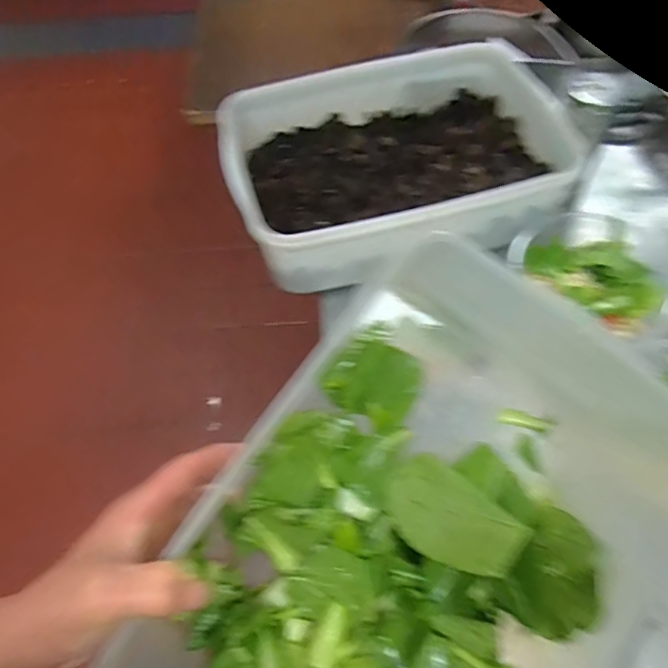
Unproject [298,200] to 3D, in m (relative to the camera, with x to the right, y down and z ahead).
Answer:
(-0.045, -0.169, 0.660)

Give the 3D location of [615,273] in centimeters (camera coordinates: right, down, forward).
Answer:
(29.0, -6.2, 53.6)

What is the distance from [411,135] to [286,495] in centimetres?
55.7

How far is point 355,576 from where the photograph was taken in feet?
1.151

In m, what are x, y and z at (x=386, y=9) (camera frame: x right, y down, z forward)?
(0.102, -0.631, 1.009)

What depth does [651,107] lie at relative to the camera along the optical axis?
0.722 meters

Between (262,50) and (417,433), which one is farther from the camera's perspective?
(262,50)

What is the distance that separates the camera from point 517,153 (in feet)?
2.188

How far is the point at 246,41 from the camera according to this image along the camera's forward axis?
0.965 metres

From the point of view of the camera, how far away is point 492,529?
0.316 m

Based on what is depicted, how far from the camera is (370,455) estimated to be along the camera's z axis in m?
0.362

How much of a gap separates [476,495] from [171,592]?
0.648 ft

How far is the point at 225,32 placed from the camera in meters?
0.955

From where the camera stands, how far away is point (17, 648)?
240 mm

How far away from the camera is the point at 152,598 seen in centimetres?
23.1

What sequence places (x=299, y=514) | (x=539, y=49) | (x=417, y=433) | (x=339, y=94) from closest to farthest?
(x=299, y=514) → (x=417, y=433) → (x=339, y=94) → (x=539, y=49)

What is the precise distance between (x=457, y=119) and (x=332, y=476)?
0.564 metres

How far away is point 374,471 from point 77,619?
195mm

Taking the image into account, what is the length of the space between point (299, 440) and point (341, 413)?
35 millimetres

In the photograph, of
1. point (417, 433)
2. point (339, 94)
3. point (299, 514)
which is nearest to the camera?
point (299, 514)

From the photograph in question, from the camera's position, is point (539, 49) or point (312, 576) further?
point (539, 49)

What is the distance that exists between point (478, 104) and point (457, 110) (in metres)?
0.029

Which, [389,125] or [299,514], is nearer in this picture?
[299,514]
